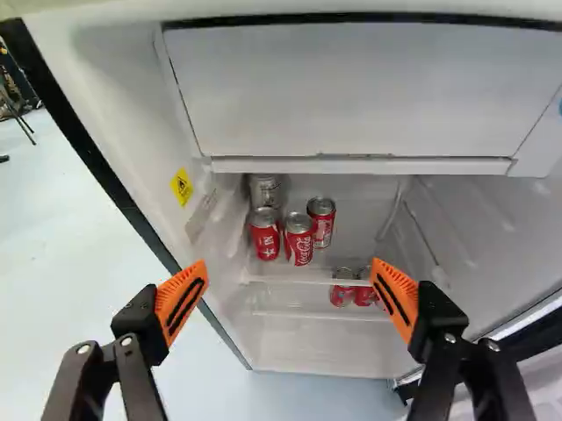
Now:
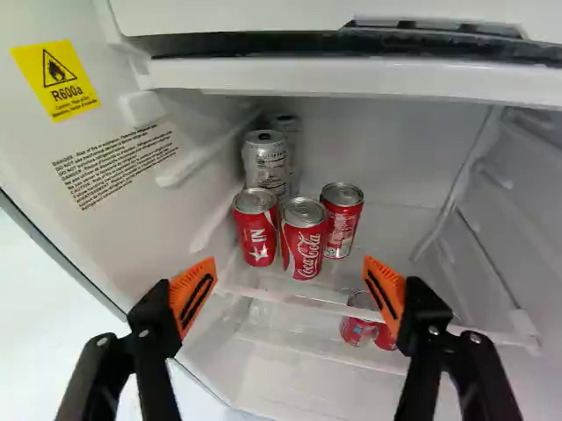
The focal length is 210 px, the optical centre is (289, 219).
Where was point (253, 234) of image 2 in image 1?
[265, 240]
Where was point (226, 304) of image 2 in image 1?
[249, 290]
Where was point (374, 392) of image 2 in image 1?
[358, 339]
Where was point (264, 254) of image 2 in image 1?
[272, 252]
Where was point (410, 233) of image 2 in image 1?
[374, 220]
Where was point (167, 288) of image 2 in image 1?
moved
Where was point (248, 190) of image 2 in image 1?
[258, 209]
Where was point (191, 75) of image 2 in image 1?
[238, 168]
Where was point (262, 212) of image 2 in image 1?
[271, 225]
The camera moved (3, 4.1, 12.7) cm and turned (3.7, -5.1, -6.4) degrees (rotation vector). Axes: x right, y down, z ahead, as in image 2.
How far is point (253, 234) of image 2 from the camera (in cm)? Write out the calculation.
In image 1: (265, 240)
Lens distortion: small
Without the rotation = (265, 240) rotated by (-3.7, 5.1, 6.4) degrees = (281, 252)
Parallax in x = 281 − 253 = 28 px
Pixels from centre = 281 − 289 = -8 px
Depth = (focal length × move right − pixels from centre × move ahead) ÷ parallax = (210 × 3 − (-8) × 12.7) ÷ 28 = (630 − (-101.6)) ÷ 28 = 731.6 ÷ 28 = 26.1 cm
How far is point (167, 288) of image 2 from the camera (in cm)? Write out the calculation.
In image 1: it moved, so can't triangulate
Estimated depth ≈ 13.0 cm
